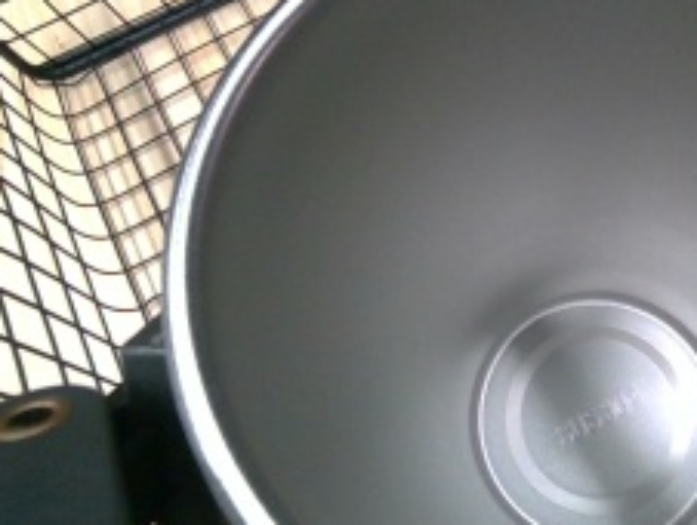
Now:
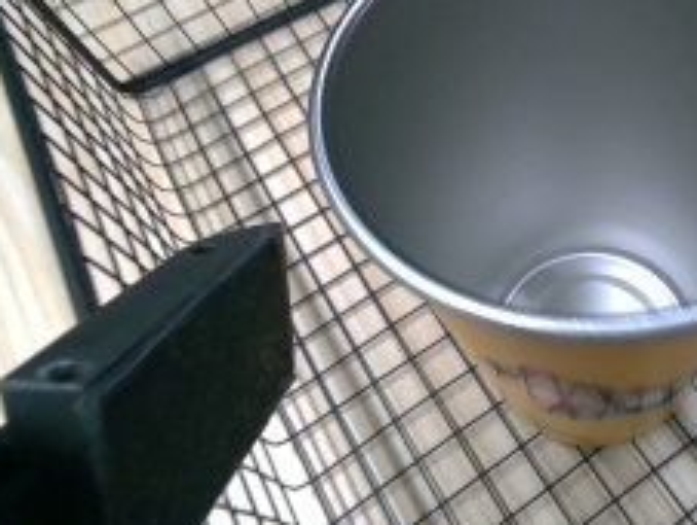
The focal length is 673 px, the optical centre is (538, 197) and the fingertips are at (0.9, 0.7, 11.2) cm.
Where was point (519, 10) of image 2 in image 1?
[519, 24]
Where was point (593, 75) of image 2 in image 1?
[617, 103]
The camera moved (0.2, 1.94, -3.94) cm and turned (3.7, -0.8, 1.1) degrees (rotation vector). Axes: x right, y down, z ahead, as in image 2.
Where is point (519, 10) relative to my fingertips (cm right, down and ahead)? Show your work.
In image 1: (519, 24)
Lens distortion: small
With the camera's turn undone = (519, 24) rotated by (-3.7, 0.8, -1.1) degrees = (526, 70)
Parallax in y = 70 - 10 = 60 px
Pixels from centre = 70 - 197 = -127 px
Depth = (focal length · move down - pixels from centre · move ahead) / parallax = (673 · 1.94 - (-127) · (-3.94)) / 60 = (1305.62 - 500.38) / 60 = 805.24 / 60 = 13.4 cm
Right of the camera = (x - centre x) · depth / focal length = (519 - 538) · 13.4 / 673 = -0.4 cm
Down from the camera = (y - centre y) · depth / focal length = (10 - 197) · 13.4 / 673 = -3.7 cm
From the fingertips = (right, down, depth) - fingertips = (-0.4, -3.7, 13.4) - (0.9, 0.7, 11.2) = (-1.3, -4.4, 2.2) cm
Between the fingers? no
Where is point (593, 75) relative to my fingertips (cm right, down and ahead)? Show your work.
In image 1: (617, 103)
Lens distortion: small
With the camera's turn undone = (617, 103) rotated by (-3.7, 0.8, -1.1) degrees = (625, 145)
Parallax in y = 145 - 75 = 70 px
Pixels from centre = 145 - 197 = -52 px
Depth = (focal length · move down - pixels from centre · move ahead) / parallax = (673 · 1.94 - (-52) · (-3.94)) / 70 = (1305.62 - 204.88) / 70 = 1100.74 / 70 = 15.7 cm
Right of the camera = (x - centre x) · depth / focal length = (593 - 538) · 15.7 / 673 = 1.3 cm
Down from the camera = (y - centre y) · depth / focal length = (75 - 197) · 15.7 / 673 = -2.8 cm
From the fingertips = (right, down, depth) - fingertips = (1.3, -2.8, 15.7) - (0.9, 0.7, 11.2) = (0.4, -3.5, 4.5) cm
Between the fingers? no
